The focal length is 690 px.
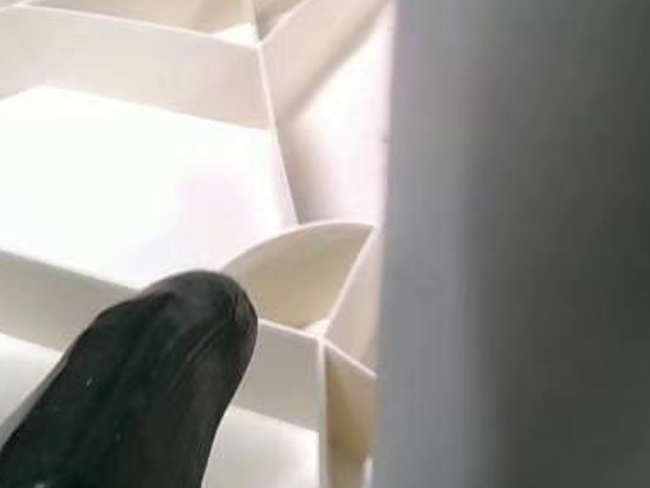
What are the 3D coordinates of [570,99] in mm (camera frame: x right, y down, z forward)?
(25, -14, 66)

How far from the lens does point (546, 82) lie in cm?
7.0

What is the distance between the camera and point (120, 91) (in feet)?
0.804

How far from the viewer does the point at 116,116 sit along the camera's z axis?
237mm

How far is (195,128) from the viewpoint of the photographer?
22.7 centimetres

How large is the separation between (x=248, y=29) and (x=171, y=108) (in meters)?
0.072

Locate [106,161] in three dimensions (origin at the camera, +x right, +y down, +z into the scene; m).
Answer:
(-0.066, -0.025, 0.216)

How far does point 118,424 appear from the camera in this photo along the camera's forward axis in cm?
6.3

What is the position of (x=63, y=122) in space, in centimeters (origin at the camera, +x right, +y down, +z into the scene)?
(-8.6, -4.1, 23.4)

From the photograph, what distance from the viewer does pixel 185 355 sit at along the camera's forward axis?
0.073m

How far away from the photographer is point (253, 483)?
4.87 inches

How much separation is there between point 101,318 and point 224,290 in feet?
0.050

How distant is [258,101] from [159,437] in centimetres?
17.3

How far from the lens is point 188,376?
0.073 meters

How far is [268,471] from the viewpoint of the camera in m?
0.124
